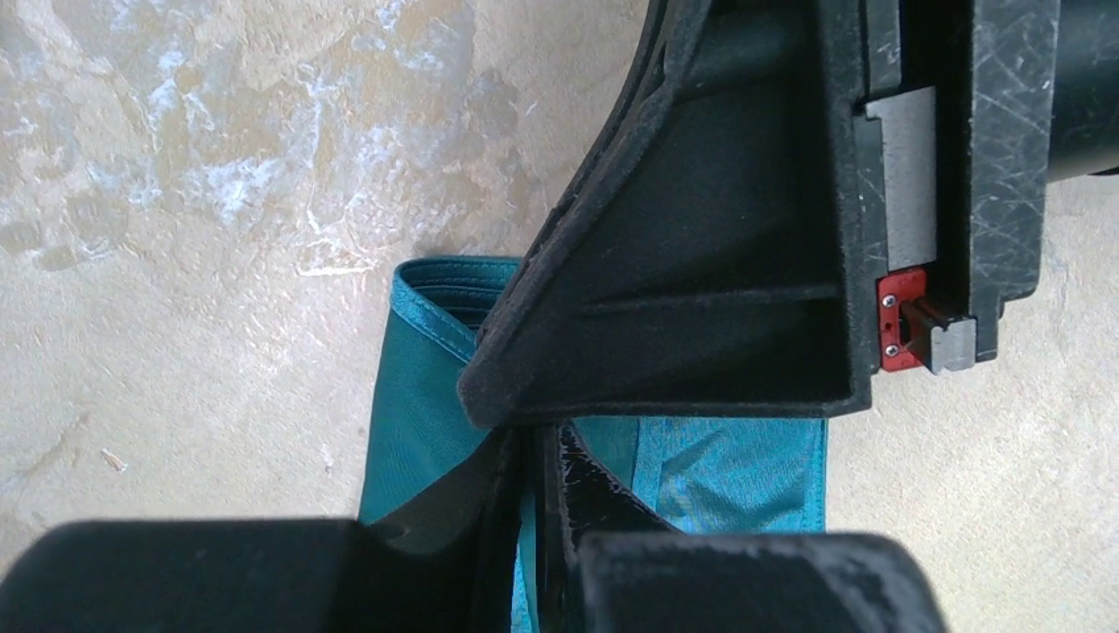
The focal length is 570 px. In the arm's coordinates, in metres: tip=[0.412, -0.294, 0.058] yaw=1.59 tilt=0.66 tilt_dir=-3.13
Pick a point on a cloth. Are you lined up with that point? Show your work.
Cloth: pixel (725, 474)
Spot straight below the gripper: (542, 374)
Offset right in the image ≈ 0.061 m
Offset up in the image ≈ -0.032 m
Image right, in the arm's axes = (cos(yaw), sin(yaw)) = (cos(1.59), sin(1.59)) = (-0.019, 1.000)
Image up, in the arm's axes = (-sin(yaw), cos(yaw)) = (-1.000, -0.019)
Move = offset right × image right + offset up × image up = 0.061 × (-0.019, 1.000) + (-0.032) × (-1.000, -0.019) = (0.031, 0.062) m
Target = tip + move = (0.412, -0.294) + (0.031, 0.062) = (0.443, -0.232) m
Distance to move = √(0.031² + 0.062²) = 0.069 m
Lined up (within 0.02 m)? 0.069 ≥ 0.02, so no
